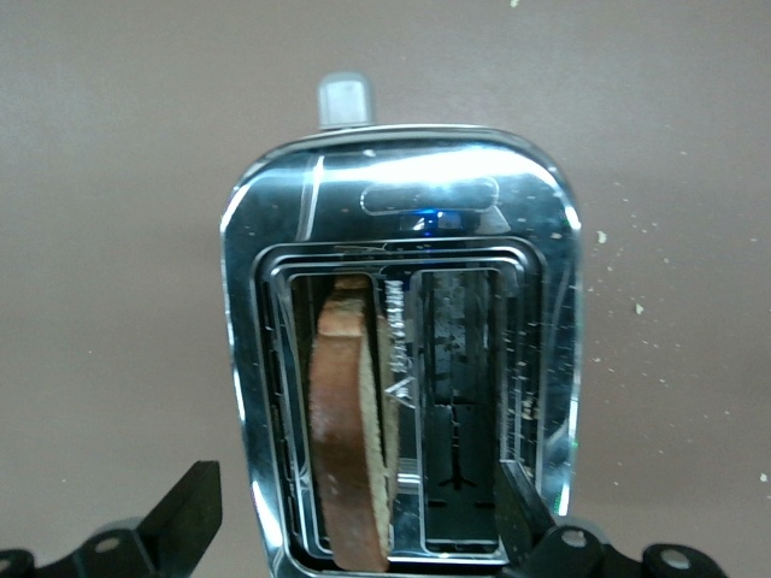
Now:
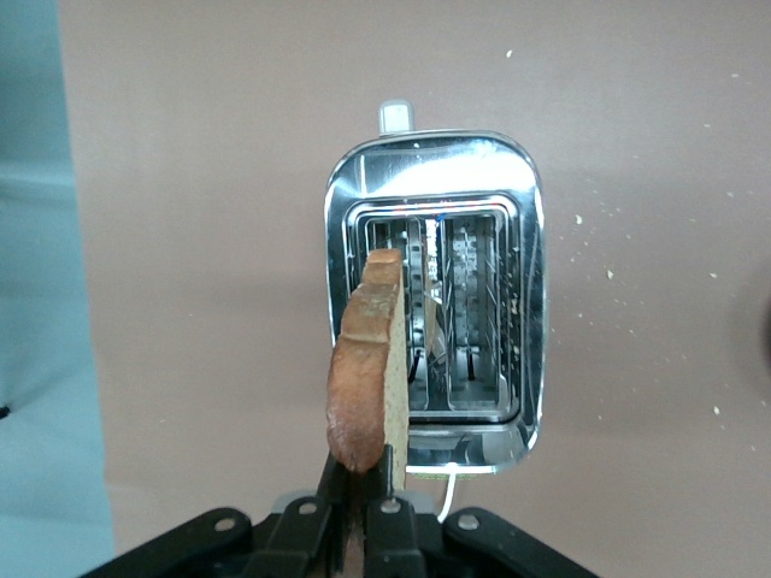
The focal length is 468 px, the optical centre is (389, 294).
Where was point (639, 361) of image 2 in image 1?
[669, 417]
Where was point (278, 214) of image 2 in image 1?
[199, 224]
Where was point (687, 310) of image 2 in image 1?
[735, 354]
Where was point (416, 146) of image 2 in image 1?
[369, 153]
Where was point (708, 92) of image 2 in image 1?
out of view
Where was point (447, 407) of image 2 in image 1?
[421, 550]
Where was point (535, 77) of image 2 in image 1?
[550, 38]
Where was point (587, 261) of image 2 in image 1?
[610, 292]
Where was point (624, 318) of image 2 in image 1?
[654, 364]
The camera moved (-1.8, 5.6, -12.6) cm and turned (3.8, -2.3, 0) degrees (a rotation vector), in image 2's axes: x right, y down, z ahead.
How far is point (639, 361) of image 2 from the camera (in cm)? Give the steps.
In image 1: (669, 417)
Lens distortion: small
Corrected for the turn = (669, 417) rotated by (-3.8, 2.3, 0) degrees = (701, 454)
Disparity in y = 454 − 361 = 93 px
Pixels from centre = 454 − 294 = 160 px
Depth = (focal length × move down − pixels from centre × move ahead) / disparity = (468 × 5.6 − 160 × (-12.6)) / 93 = (2620.8 − (-2016)) / 93 = 4636.8 / 93 = 49.9 cm
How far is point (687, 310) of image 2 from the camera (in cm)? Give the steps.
In image 1: (735, 354)
Lens distortion: small
Corrected for the turn = (735, 354) rotated by (-3.8, 2.3, 0) degrees = (769, 388)
Disparity in x = 769 − 687 = 82 px
Pixels from centre = 769 − 389 = 380 px
Depth = (focal length × move right − pixels from centre × move ahead) / disparity = (468 × (-1.8) − 380 × (-12.6)) / 82 = (-842.4 − (-4788)) / 82 = 3945.6 / 82 = 48.1 cm
